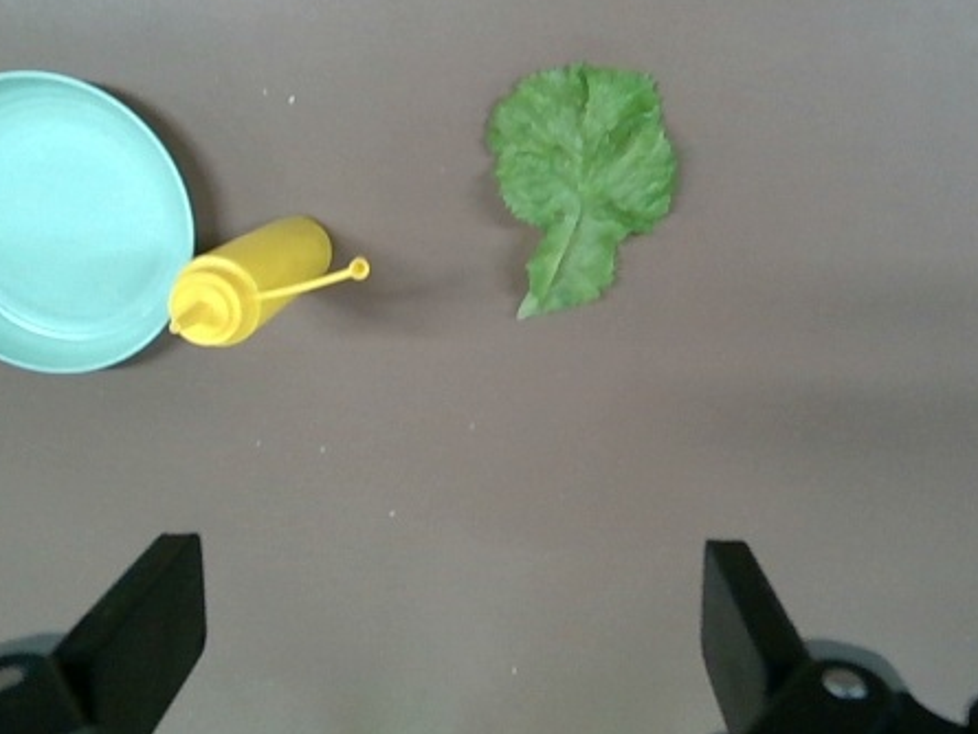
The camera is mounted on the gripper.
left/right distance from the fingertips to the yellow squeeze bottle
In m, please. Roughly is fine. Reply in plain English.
0.13m to the left.
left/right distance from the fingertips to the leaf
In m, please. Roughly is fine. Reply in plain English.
0.05m to the right.
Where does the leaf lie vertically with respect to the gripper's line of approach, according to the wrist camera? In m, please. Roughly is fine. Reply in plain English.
I'd say 0.08m up.
